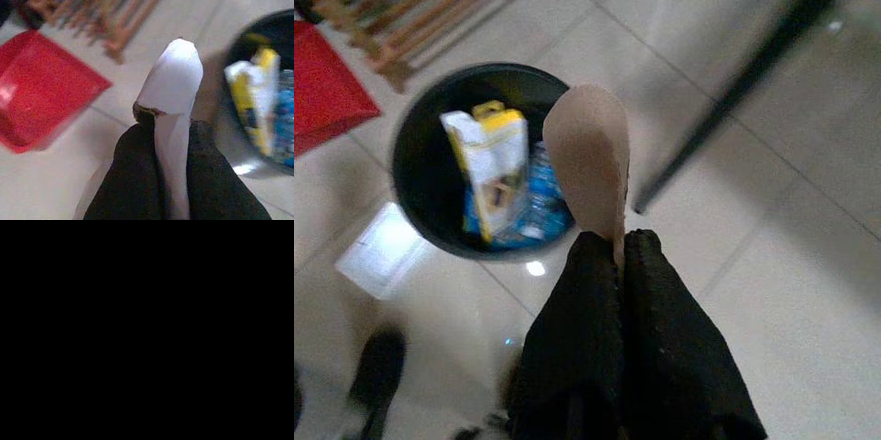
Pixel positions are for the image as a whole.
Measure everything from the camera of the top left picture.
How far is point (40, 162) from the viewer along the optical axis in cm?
69.6

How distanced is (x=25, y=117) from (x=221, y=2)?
54.5cm

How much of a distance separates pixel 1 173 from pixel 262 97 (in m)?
0.575

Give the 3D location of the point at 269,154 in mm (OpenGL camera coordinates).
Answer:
(203, -76, -519)

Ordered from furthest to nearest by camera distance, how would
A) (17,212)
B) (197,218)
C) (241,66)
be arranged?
(17,212) → (241,66) → (197,218)

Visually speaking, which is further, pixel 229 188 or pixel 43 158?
pixel 43 158

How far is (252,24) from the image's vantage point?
18.20 inches

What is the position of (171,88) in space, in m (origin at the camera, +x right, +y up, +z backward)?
(0.006, 0.005, -0.075)

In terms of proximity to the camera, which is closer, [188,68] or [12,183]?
[188,68]

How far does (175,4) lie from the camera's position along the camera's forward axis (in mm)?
772

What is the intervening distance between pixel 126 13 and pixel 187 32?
15.2 cm

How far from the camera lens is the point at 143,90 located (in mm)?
79

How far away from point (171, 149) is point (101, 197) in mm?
19

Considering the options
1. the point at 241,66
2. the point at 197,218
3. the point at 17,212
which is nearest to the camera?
the point at 197,218

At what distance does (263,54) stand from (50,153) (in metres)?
0.492

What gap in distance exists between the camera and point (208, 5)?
2.536 ft

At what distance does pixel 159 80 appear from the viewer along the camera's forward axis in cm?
7.7

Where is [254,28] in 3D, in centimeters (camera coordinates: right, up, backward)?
(16.0, 12.2, -46.9)

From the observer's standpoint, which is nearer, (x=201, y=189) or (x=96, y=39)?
(x=201, y=189)

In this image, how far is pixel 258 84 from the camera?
50.1 centimetres

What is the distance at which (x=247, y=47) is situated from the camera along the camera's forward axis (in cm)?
48.9

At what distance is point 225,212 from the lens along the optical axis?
5.9 cm
